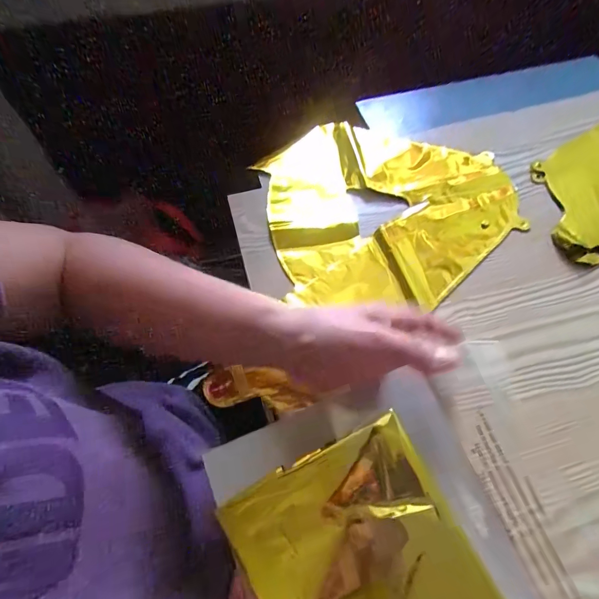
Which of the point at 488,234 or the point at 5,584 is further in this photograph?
the point at 488,234

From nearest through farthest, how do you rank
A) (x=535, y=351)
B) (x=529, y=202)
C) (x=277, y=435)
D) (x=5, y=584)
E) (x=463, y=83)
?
1. (x=5, y=584)
2. (x=277, y=435)
3. (x=535, y=351)
4. (x=529, y=202)
5. (x=463, y=83)

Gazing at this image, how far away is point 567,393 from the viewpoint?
0.330 meters

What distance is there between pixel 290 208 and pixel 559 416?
0.323m

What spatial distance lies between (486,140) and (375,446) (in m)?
0.443

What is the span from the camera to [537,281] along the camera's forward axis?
38.1cm

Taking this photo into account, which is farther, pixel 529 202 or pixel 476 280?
pixel 529 202

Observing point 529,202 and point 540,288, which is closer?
point 540,288

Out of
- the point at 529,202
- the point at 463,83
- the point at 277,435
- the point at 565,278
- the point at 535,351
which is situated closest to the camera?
the point at 277,435

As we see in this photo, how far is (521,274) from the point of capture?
15.16 inches

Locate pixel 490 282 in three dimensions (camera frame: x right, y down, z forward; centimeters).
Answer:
(19.3, -1.7, 38.1)

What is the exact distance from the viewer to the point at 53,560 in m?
0.179

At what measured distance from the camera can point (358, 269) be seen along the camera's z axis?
39.4cm

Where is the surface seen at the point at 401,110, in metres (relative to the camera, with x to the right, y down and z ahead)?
(0.165, -0.305, 0.605)

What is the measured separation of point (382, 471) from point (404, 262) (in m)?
0.226

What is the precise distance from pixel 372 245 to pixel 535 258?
0.169 metres

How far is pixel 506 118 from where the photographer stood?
490 mm

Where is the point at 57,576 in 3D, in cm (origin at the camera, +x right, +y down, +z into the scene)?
(-11.5, 13.1, 17.9)

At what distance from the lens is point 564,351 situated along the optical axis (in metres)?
0.349

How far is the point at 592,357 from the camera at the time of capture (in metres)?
0.346

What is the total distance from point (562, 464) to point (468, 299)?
0.509 feet

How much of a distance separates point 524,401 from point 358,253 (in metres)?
0.206

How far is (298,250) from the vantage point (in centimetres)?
39.7
